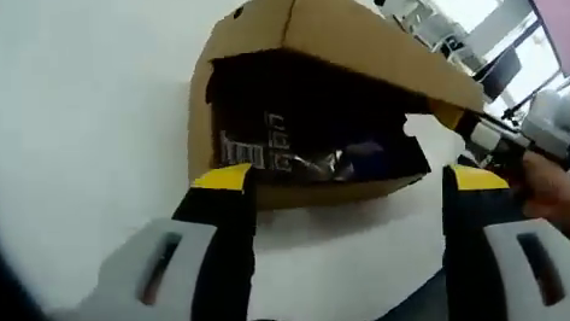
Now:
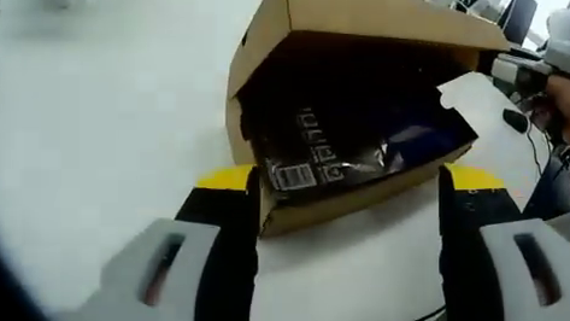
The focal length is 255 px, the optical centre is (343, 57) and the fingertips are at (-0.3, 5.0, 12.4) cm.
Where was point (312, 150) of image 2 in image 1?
[269, 134]
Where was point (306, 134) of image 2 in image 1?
[268, 117]
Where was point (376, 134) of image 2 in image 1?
[335, 140]
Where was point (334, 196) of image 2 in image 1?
[278, 186]
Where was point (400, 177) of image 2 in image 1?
[346, 187]
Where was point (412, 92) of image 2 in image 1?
[381, 108]
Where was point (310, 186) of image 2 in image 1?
[257, 168]
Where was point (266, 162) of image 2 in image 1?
[221, 133]
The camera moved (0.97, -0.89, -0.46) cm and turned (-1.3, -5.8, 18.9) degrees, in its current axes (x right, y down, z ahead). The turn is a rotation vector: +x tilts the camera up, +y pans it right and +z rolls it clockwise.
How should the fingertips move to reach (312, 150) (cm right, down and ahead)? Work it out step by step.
Match in image 1: (269, 134)
Lens distortion: too large to triangulate
Depth ~ 22.8 cm
Right of the camera ~ -3.0 cm
Down from the camera ~ 8.7 cm
From the fingertips = (right, down, depth) - fingertips = (-3.0, 8.7, 22.8) - (-0.3, 5.0, 12.4) = (-2.7, 3.7, 10.4) cm
If I closed now, would that point be between the fingertips? no
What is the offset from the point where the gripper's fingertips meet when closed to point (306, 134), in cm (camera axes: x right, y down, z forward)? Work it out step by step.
Match in image 1: (268, 117)
Lens distortion: too large to triangulate
Depth ~ 24.0 cm
Right of the camera ~ -3.7 cm
Down from the camera ~ 7.5 cm
From the fingertips = (right, down, depth) - fingertips = (-3.7, 7.5, 24.0) - (-0.3, 5.0, 12.4) = (-3.4, 2.5, 11.6) cm
If I closed now, would that point be between the fingertips? no
